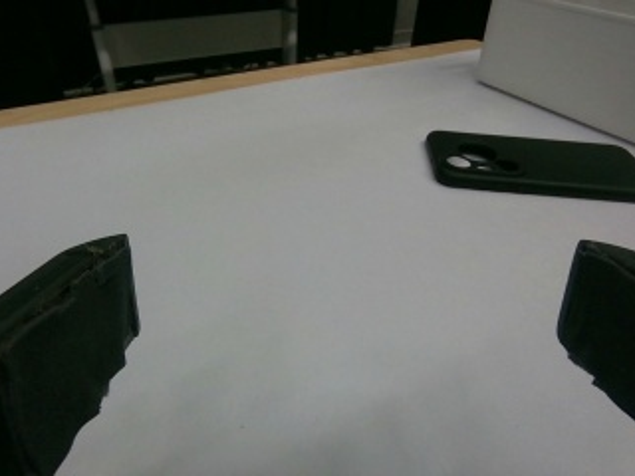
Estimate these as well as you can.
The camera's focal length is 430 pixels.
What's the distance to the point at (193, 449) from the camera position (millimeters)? In this image, the depth of the point at (193, 449) is roughly 159 mm.
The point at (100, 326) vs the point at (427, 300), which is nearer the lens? Depth-wise, of the point at (100, 326) and the point at (427, 300), the nearer is the point at (100, 326).
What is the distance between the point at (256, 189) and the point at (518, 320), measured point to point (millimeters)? In the real scene, the point at (256, 189) and the point at (518, 320) are separated by 180 mm, point to point.
